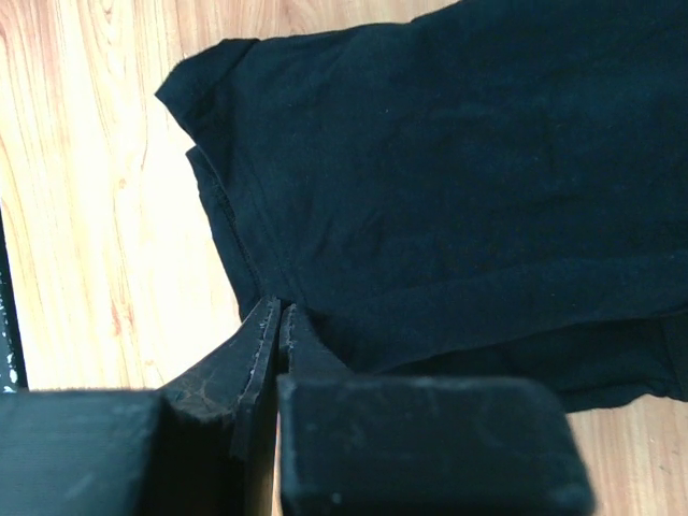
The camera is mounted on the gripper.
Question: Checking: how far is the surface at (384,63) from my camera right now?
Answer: about 19.8 cm

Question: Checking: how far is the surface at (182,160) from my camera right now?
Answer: about 22.2 cm

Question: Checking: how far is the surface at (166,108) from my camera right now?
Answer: about 22.1 cm

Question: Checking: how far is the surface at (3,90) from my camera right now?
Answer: about 22.8 cm

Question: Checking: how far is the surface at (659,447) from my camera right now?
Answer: about 20.9 cm

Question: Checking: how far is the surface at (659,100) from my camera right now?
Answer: about 19.2 cm

